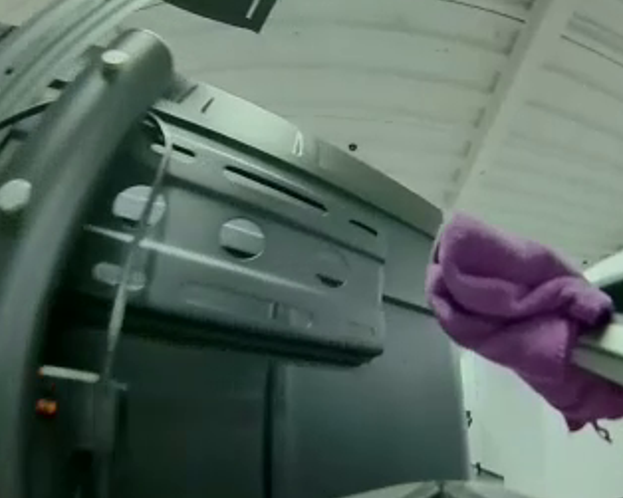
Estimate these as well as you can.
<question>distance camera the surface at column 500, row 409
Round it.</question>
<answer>About 329 cm</answer>
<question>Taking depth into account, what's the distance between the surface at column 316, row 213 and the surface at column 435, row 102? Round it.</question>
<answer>About 168 cm</answer>
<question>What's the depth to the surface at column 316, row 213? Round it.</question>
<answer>About 25 cm</answer>
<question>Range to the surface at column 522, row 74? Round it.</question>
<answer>About 112 cm</answer>
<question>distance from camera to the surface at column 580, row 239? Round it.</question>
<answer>About 214 cm</answer>
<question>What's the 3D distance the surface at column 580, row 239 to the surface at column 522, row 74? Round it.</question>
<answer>About 201 cm</answer>
